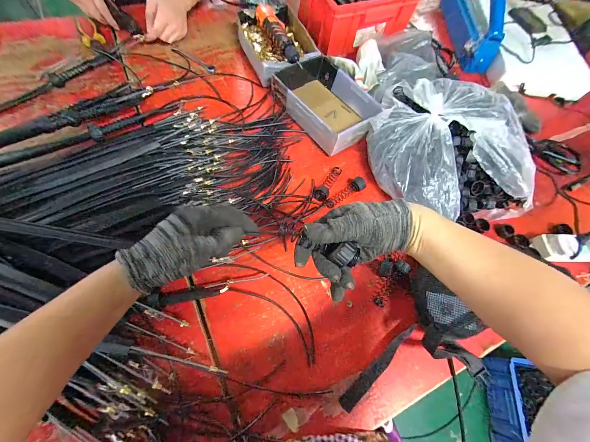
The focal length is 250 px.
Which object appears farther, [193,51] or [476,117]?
[193,51]

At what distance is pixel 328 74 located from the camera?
0.693m

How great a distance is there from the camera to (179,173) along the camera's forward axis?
1.635 ft

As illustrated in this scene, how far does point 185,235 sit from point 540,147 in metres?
0.889

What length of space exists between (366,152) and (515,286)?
0.461 m

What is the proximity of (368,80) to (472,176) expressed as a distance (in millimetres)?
369

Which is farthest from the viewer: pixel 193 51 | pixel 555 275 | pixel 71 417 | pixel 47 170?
pixel 193 51

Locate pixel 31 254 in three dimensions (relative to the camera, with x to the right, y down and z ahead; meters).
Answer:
(-0.407, 0.051, 0.391)

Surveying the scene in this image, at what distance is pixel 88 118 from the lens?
527mm

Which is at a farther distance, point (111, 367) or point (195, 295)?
point (195, 295)

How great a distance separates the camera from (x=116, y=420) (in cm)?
34.9

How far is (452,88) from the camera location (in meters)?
0.590

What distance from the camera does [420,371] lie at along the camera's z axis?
0.437 meters

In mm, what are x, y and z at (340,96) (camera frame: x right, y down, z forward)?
(125, -346, 700)

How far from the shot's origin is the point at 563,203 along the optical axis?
0.581m

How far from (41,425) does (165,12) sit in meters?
0.909

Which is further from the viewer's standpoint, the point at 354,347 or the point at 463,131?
the point at 463,131

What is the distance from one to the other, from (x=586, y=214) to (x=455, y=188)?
0.931ft

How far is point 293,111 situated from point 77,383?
0.630 meters

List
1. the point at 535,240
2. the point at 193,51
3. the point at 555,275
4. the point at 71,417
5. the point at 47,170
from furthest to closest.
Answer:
1. the point at 193,51
2. the point at 535,240
3. the point at 47,170
4. the point at 71,417
5. the point at 555,275

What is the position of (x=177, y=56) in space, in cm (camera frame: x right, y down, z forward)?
(-33.4, -47.1, 72.2)

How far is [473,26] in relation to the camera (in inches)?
31.20

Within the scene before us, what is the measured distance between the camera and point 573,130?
0.737m
